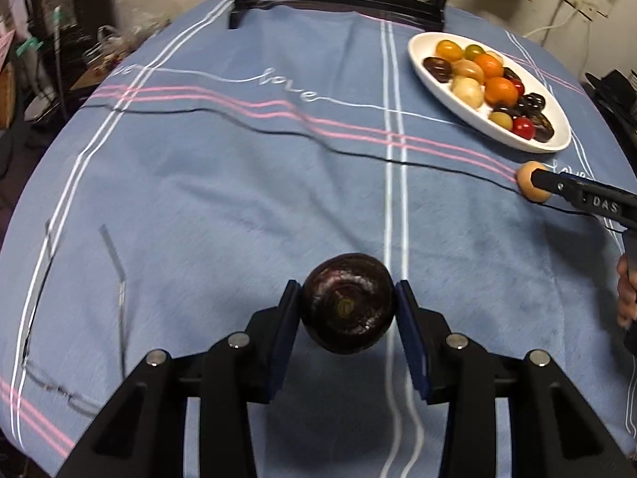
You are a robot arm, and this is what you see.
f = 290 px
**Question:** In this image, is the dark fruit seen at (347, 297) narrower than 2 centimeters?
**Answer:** No.

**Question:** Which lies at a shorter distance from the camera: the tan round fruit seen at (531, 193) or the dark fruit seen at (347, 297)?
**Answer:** The dark fruit.

